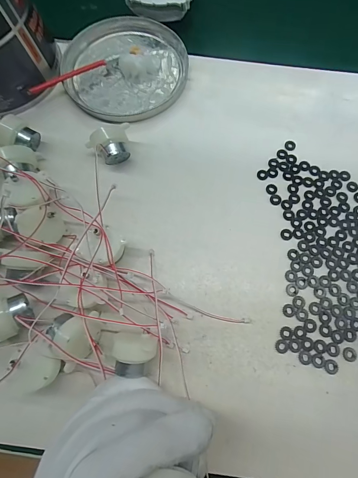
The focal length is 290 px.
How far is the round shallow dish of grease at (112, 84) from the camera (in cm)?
30.8
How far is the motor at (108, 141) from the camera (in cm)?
26.7
